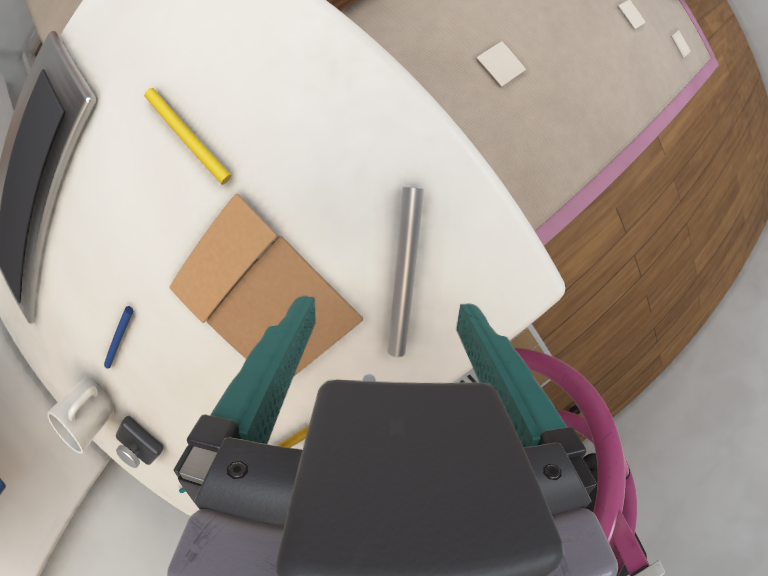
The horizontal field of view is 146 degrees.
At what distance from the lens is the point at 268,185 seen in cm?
21.6

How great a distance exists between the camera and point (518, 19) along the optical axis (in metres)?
0.680

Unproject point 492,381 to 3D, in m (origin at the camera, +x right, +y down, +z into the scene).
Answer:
(0.042, 0.036, 0.108)

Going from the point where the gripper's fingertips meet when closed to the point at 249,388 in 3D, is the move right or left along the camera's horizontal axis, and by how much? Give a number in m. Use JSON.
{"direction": "left", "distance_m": 0.045}

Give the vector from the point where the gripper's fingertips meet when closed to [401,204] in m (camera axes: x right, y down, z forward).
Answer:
(0.011, -0.076, 0.047)

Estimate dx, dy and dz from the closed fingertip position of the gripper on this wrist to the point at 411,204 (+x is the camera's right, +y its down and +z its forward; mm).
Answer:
(18, -74, 41)

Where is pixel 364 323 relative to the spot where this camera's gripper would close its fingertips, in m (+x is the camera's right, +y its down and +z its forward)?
(-0.019, 0.016, 0.092)

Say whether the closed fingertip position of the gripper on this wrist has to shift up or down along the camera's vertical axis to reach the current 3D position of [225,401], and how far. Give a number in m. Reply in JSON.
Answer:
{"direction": "down", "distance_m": 0.021}

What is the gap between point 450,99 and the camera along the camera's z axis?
0.809 m

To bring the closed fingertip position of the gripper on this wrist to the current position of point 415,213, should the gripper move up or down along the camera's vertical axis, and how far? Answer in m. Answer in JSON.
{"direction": "up", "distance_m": 0.068}

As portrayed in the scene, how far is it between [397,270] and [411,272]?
1.1 cm

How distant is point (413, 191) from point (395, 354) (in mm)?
135

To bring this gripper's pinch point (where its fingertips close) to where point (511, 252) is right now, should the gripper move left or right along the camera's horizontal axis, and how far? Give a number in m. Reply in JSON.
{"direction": "right", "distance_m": 0.106}

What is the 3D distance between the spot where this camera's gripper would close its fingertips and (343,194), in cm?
10.6

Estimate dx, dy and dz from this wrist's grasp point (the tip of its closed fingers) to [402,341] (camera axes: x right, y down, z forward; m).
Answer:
(0.014, 0.030, 0.082)

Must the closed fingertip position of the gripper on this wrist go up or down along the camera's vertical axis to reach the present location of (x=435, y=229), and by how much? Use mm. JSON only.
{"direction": "up", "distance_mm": 61}

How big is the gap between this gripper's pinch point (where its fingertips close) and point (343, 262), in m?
0.087

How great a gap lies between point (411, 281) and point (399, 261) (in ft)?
0.061

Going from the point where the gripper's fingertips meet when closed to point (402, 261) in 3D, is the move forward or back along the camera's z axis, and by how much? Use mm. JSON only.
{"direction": "forward", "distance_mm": 57}

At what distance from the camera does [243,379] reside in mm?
91
